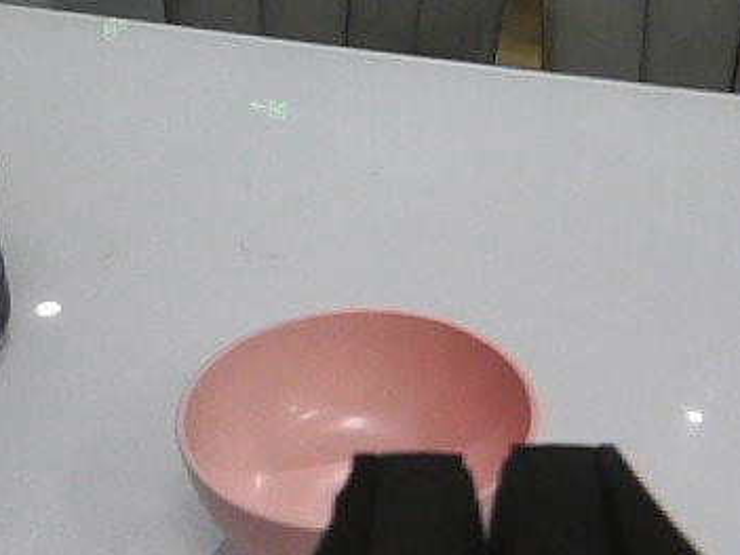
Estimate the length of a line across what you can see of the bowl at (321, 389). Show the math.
True size ≈ 13.1 cm
Edges: (195, 480), (518, 370)
Size in pixels = √((518 - 195)² + (480 - 370)²) = 341 px
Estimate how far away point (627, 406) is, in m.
0.494
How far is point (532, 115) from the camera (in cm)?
83.1
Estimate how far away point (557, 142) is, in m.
0.780
